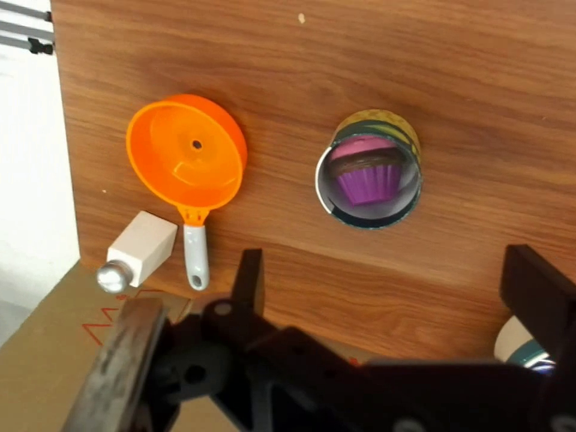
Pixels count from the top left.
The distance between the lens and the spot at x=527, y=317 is 5.6 in.
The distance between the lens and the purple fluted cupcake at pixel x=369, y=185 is 11.0 in.
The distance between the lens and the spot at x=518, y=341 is 12.8 in.
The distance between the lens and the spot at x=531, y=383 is 3.4 in.
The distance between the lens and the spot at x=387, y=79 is 11.6 in.
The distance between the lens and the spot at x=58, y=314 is 17.1 in.
